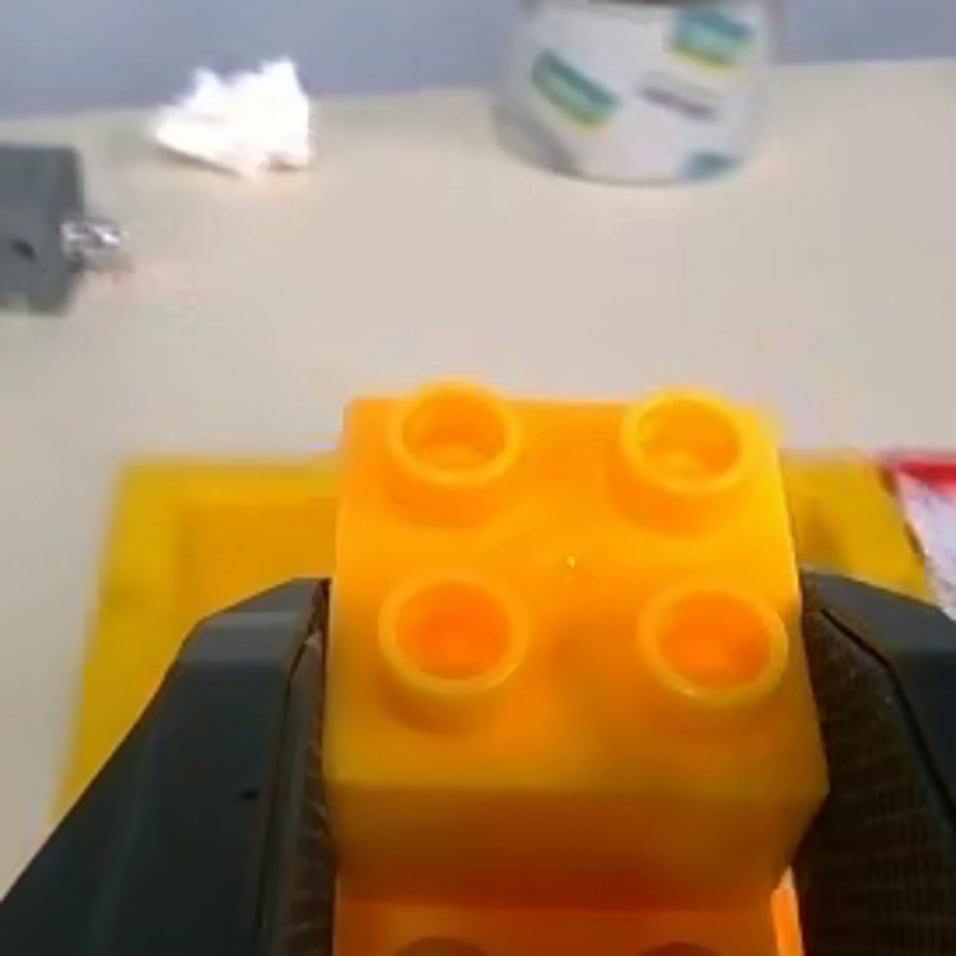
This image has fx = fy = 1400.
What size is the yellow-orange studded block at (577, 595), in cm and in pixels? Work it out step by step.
True size ≈ 3.5 cm
Edges: (570, 897), (582, 403)
Apparent size = √((582 - 570)² + (897 - 403)²) = 494 px
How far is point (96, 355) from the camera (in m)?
0.383
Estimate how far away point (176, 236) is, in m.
0.436
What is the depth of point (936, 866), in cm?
6.8
